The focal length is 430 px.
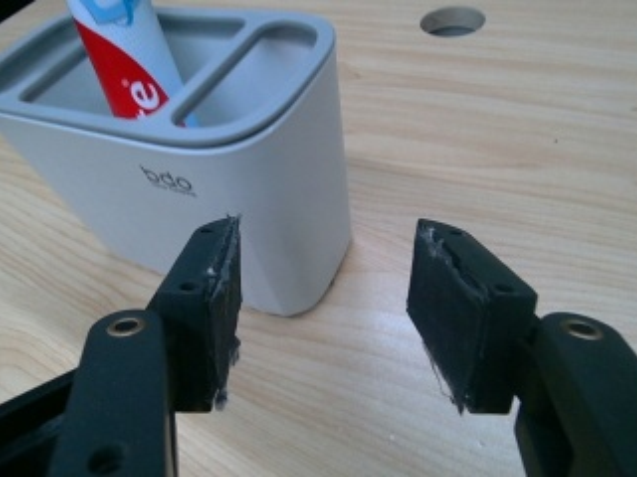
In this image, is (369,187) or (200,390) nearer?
(200,390)

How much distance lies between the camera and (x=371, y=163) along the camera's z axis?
267 mm

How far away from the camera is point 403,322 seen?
0.200 meters

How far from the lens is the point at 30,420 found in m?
0.061

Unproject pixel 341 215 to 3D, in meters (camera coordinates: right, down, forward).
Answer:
(0.010, -0.010, 0.198)

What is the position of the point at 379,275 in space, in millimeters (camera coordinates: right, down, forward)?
(30, 18, 218)

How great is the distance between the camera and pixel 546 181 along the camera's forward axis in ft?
0.785

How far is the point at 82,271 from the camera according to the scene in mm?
248

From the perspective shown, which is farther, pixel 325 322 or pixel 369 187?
pixel 369 187

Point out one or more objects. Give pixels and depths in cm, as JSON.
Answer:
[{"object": "tube", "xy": [122, 60], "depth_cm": 15.6}, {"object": "holder", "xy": [200, 189], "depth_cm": 13.8}]

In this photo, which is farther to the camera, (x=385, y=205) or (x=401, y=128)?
(x=401, y=128)

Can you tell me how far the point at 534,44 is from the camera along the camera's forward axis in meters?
0.318

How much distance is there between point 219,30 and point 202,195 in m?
0.082

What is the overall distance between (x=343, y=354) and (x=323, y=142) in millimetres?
96

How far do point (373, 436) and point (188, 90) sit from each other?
146 mm

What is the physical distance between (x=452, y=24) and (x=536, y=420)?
1.208 ft

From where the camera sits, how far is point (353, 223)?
241 millimetres

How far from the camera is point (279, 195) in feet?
0.472
